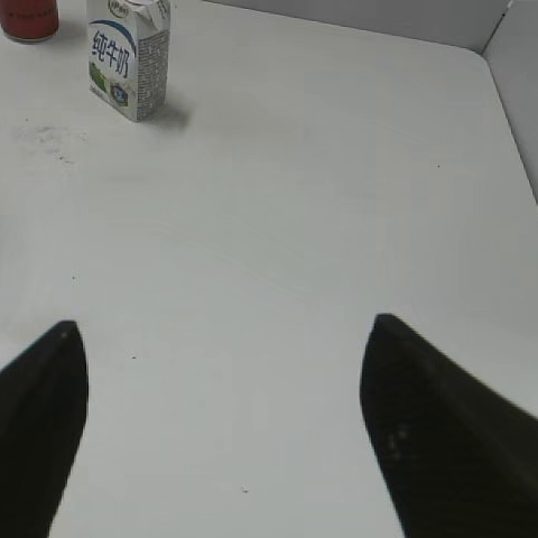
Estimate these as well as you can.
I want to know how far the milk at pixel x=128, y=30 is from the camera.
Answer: 17.1 inches.
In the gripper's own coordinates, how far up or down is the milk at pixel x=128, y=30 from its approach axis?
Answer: 1.9 inches up.
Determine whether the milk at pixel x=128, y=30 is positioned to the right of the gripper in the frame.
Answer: No.
